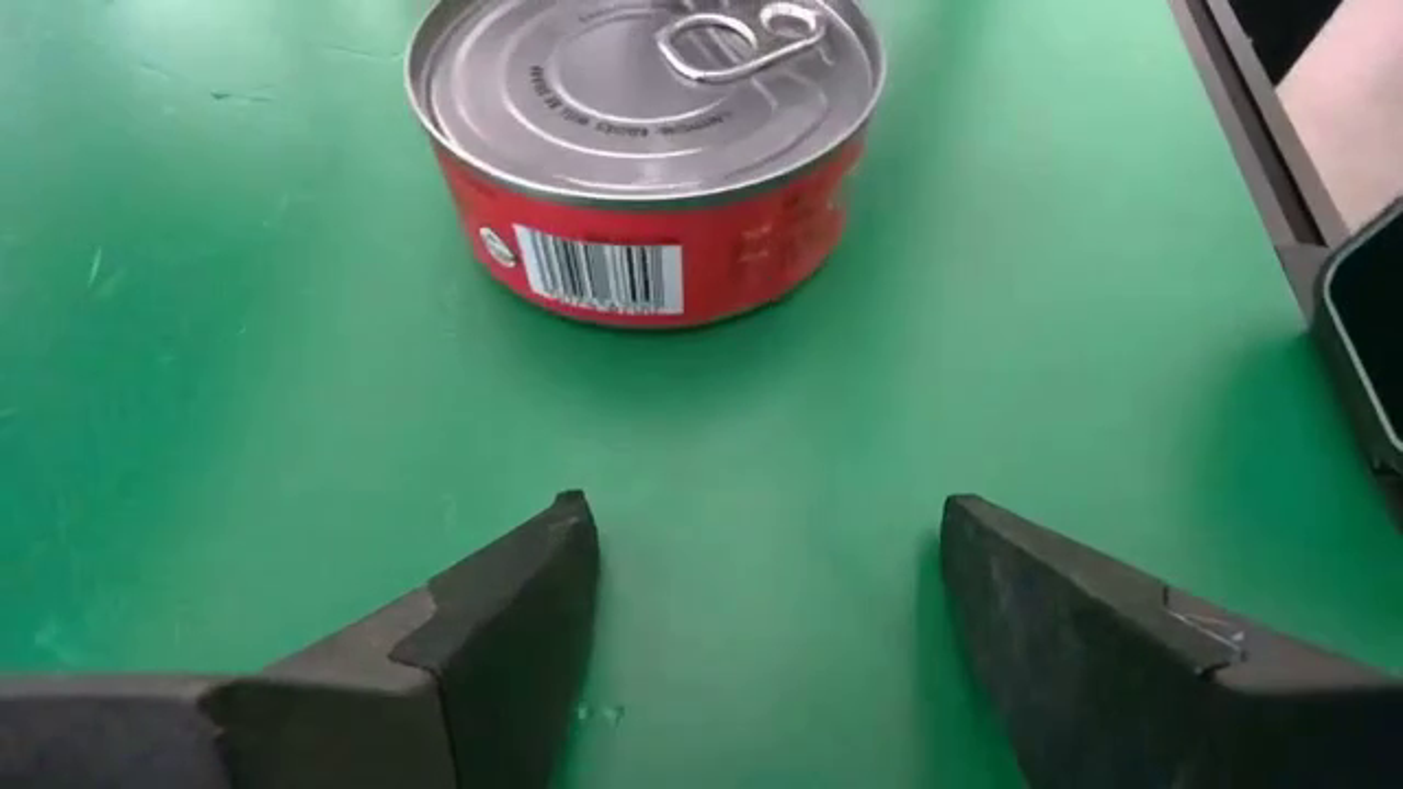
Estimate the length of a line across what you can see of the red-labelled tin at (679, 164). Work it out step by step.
Actual size ≈ 6.8 cm
Endpoints: (441, 164), (853, 164)
Size in pixels = 853 - 441 = 412 px
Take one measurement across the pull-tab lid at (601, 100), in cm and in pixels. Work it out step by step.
Actual size ≈ 7.6 cm
Endpoints: (415, 100), (873, 100)
Size in pixels = 873 - 415 = 458 px
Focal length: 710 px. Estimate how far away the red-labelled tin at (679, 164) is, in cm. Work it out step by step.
Distance = focal length × actual size / size in pixels = 710 × 6.8 / 412 = 11.7 cm
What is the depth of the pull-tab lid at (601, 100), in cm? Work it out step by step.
Distance = focal length × actual size / size in pixels = 710 × 7.6 / 458 = 11.8 cm
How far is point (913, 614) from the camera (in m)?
0.106
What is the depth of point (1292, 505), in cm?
11.6
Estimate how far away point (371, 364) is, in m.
0.128
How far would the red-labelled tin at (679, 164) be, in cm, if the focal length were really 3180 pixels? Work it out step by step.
Distance = focal length × actual size / size in pixels = 3180 × 6.8 / 412 = 52.5 cm
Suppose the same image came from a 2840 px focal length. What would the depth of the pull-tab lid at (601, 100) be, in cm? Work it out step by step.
Distance = focal length × actual size / size in pixels = 2840 × 7.6 / 458 = 47.1 cm
